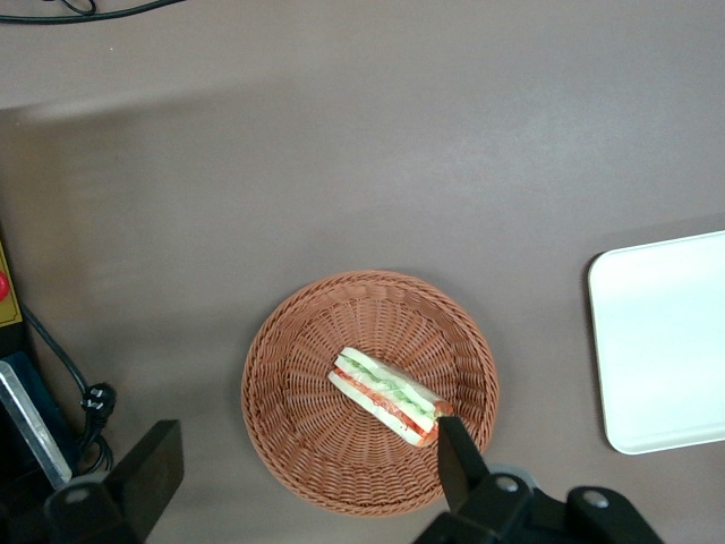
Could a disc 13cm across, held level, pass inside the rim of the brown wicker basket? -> Yep.
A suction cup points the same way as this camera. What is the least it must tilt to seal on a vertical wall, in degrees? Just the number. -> 85
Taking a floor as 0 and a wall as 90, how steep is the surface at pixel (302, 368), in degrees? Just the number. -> 1
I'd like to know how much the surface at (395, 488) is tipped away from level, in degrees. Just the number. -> 51
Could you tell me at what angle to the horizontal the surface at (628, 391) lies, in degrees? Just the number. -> 1
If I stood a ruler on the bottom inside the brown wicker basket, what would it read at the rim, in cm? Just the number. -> 4
